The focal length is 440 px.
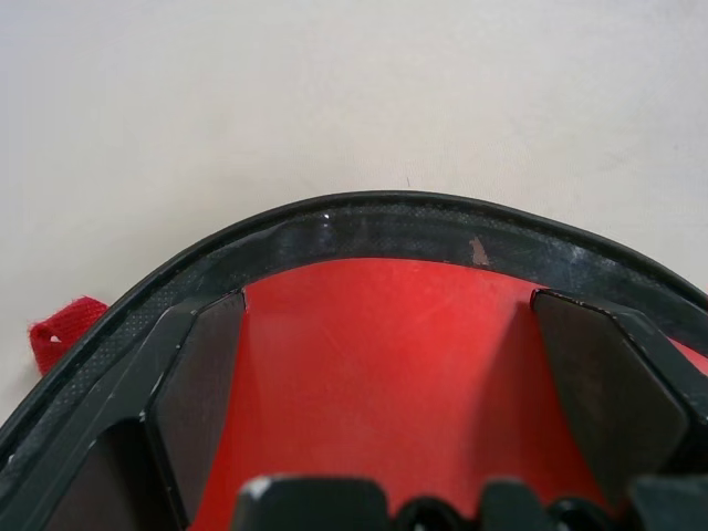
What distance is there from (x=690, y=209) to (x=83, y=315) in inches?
7.00

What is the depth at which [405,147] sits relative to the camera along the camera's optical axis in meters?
0.148

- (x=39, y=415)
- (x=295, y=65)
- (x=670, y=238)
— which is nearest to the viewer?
(x=39, y=415)

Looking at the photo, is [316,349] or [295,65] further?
[295,65]

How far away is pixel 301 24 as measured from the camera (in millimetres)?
188

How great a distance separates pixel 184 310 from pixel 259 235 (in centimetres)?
3.5

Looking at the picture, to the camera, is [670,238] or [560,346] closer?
[560,346]

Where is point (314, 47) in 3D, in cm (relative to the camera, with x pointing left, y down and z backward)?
(1.7, -9.1, -17.9)

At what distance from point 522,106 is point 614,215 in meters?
0.052

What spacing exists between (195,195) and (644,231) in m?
0.139

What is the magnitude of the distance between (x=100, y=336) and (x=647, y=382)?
10.6 cm

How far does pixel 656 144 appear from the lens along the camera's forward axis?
5.68 inches

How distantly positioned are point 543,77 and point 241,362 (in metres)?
0.149

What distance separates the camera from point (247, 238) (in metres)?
0.112

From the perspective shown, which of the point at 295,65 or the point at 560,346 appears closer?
the point at 560,346

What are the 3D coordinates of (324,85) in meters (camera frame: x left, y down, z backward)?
(0.012, -0.069, -0.166)

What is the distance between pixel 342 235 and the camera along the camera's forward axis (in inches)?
4.61

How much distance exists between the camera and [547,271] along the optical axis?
0.112 metres

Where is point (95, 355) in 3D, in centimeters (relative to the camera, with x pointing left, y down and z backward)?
(5.7, 2.0, -9.5)

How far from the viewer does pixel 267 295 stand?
0.107 metres

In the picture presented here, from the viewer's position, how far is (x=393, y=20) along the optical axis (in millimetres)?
187

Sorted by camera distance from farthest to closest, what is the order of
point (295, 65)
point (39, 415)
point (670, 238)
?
1. point (295, 65)
2. point (670, 238)
3. point (39, 415)

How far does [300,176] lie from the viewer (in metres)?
0.143
